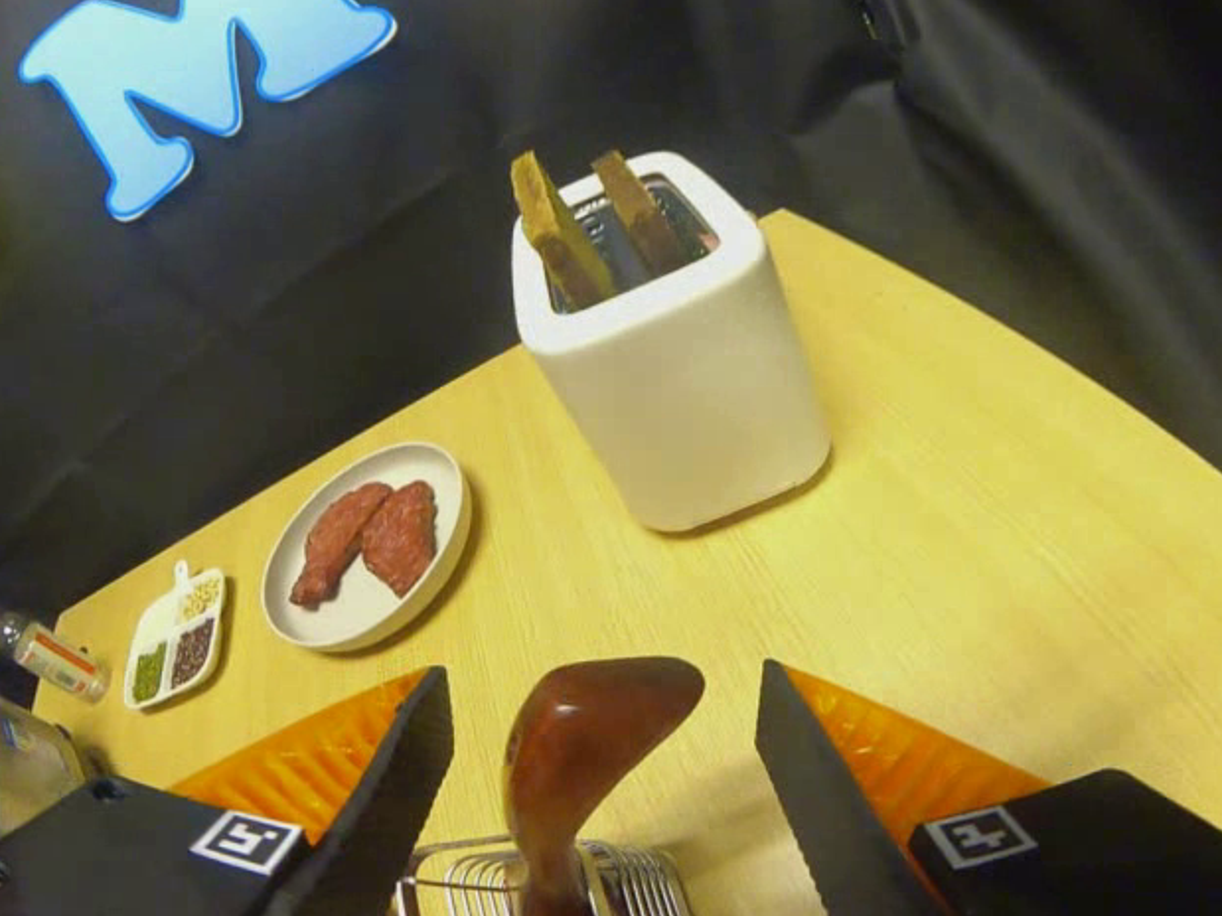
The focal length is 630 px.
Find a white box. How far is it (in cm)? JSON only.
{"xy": [678, 364], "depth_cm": 24.7}
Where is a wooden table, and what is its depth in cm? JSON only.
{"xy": [1072, 581], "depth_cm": 21.0}
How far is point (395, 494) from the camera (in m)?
0.46
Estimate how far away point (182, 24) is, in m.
0.39
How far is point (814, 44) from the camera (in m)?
0.56
